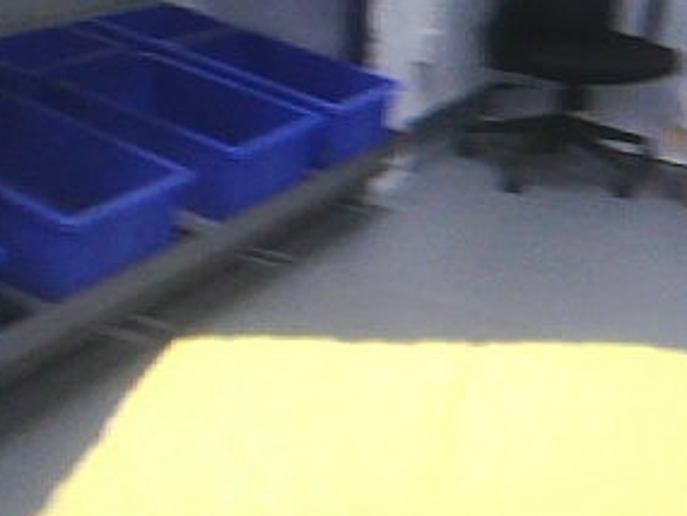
The shelf at pixel (20,3) or pixel (307,466): which one is nearer the camera?
It's pixel (307,466).
If you stretched a string from pixel (201,218) straight to the shelf at pixel (20,3), how long would it be?
34.2 inches
I'd like the distance from the camera to pixel (413,454).
Approximately 3.4 inches.
How far from the camera would you say pixel (362,372) is?
Roughly 3.9 inches from the viewpoint.
